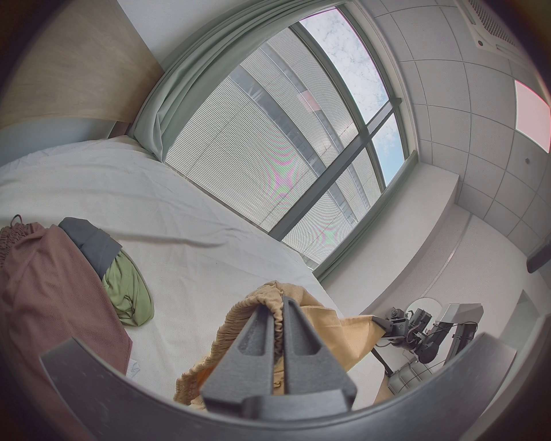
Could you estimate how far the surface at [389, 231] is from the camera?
1781mm
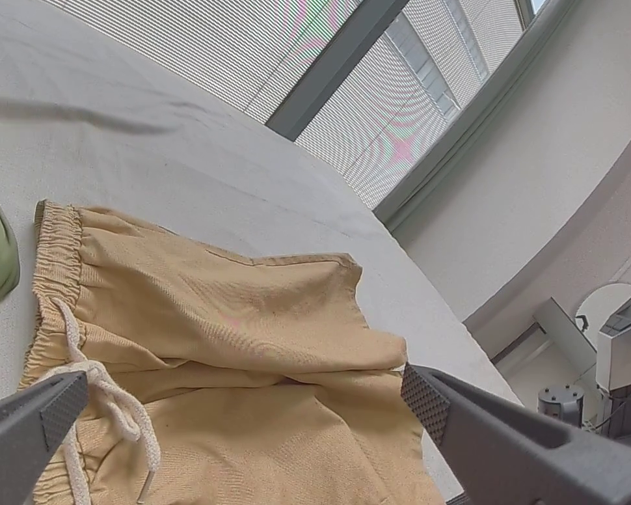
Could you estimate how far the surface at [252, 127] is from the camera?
1103mm
